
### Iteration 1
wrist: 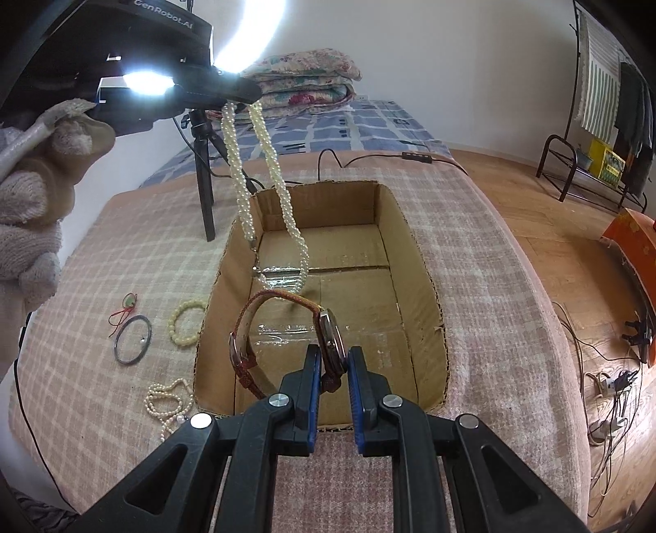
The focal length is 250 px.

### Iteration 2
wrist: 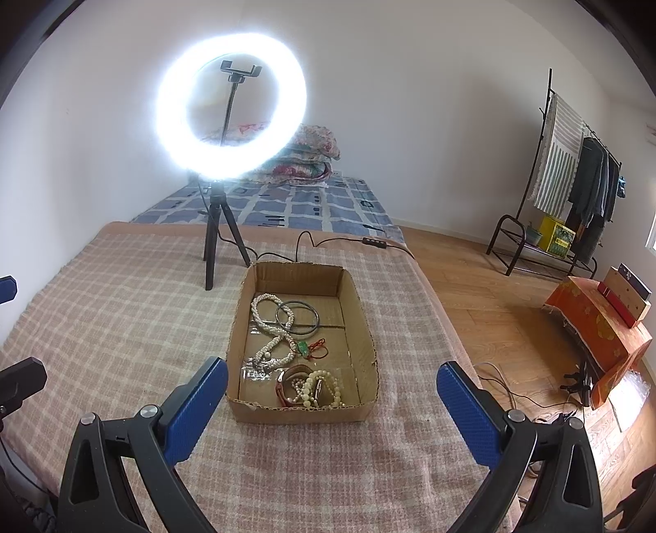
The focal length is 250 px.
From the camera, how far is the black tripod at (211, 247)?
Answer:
I'd say 436 millimeters.
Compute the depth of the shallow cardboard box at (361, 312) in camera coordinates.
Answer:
I'd say 359 millimeters.
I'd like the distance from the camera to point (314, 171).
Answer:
Roughly 1180 millimeters from the viewpoint.
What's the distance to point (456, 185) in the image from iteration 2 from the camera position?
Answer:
Close to 1655 millimeters.
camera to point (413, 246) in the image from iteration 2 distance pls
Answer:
Roughly 1597 millimeters.
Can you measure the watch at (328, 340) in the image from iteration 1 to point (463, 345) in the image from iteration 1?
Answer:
Close to 168 millimeters.
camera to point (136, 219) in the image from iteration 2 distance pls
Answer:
I'd estimate 717 millimeters.
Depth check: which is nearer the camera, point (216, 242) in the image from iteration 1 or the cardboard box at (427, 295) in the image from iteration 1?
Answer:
I'd say the cardboard box at (427, 295) in the image from iteration 1.
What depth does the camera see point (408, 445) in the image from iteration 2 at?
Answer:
It's about 255 millimeters away.
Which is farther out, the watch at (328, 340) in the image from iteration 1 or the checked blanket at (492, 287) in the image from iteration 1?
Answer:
That's the checked blanket.
